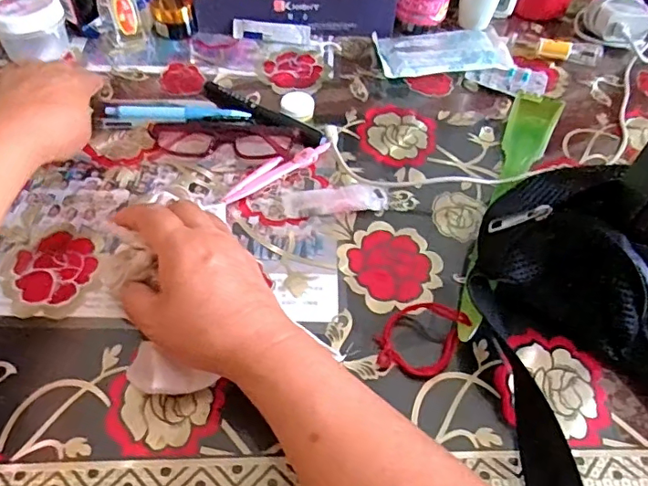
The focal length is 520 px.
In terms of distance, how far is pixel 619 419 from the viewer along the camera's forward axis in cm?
33.0

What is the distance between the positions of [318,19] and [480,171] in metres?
0.253

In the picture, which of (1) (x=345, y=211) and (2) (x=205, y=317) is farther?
(1) (x=345, y=211)

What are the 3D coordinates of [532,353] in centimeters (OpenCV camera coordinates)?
(14.2, 7.5, 35.4)

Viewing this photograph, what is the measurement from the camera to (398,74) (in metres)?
0.518

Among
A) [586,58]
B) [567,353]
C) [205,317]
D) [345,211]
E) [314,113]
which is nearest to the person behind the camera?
[205,317]

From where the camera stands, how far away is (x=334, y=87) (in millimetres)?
517

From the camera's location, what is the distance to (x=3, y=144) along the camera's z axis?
13.19 inches

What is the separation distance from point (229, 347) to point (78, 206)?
0.718 ft

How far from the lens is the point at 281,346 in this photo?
277 mm

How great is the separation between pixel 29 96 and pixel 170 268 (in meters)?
0.186

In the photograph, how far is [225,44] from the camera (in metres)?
0.558

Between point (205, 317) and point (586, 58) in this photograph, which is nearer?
point (205, 317)

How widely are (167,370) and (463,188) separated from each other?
282 millimetres

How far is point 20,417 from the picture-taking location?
1.031ft

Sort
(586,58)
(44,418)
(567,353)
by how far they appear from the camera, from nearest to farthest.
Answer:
1. (44,418)
2. (567,353)
3. (586,58)

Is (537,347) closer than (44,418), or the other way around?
(44,418)

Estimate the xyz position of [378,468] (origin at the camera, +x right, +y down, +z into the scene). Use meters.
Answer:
(0.025, 0.105, 0.242)

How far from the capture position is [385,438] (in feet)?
0.825

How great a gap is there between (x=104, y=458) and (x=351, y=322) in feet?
0.568

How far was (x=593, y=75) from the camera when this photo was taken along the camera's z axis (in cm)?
54.6

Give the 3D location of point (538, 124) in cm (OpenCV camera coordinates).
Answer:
(20.0, -11.0, 48.4)

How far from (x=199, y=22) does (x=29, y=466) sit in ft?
1.459
